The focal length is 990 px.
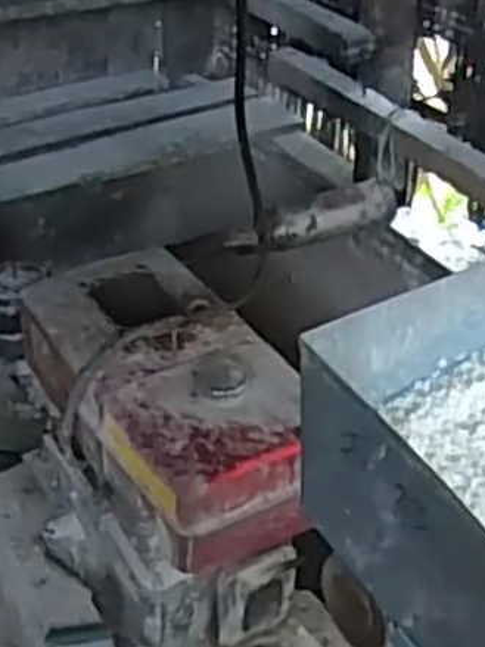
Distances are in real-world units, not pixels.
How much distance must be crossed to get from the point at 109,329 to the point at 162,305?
0.07 m

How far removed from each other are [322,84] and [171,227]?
0.76 metres

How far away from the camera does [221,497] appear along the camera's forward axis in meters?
1.05

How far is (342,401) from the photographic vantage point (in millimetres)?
475

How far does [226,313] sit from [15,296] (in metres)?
0.32

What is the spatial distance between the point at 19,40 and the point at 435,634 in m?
1.91

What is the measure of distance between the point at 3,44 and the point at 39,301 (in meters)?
1.01

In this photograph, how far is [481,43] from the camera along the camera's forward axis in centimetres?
153.1

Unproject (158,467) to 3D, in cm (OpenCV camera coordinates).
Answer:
(-9.1, 15.5, 106.4)

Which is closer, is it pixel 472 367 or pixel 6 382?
pixel 472 367

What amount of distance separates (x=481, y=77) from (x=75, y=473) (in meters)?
0.86

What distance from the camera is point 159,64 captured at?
2.25 meters

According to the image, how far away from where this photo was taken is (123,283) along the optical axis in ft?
4.12

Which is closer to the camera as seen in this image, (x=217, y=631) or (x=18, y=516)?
(x=217, y=631)

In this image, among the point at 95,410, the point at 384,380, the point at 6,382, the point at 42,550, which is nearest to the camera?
the point at 384,380

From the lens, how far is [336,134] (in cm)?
206.9

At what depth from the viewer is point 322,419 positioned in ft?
1.61

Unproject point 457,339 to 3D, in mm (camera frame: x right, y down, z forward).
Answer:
(116, 9, 549)

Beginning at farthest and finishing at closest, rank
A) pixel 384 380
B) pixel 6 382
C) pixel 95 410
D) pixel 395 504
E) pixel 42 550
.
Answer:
pixel 6 382 → pixel 42 550 → pixel 95 410 → pixel 384 380 → pixel 395 504

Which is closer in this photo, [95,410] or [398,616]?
[398,616]

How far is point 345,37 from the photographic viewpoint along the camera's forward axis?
161.2 cm

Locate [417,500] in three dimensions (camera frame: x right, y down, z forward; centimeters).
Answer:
(7.6, 7.7, 44.1)

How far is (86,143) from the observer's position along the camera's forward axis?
1.93 m
